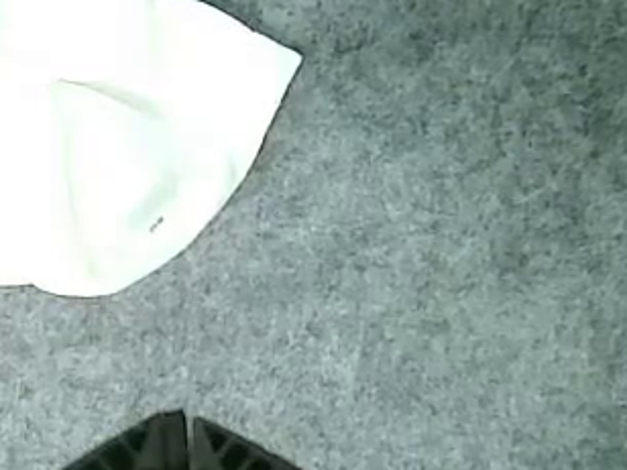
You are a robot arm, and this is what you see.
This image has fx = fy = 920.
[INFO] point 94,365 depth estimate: 22.8cm
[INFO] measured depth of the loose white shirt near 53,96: 19.9cm
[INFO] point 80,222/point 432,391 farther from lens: point 432,391
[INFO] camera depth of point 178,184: 20.4cm
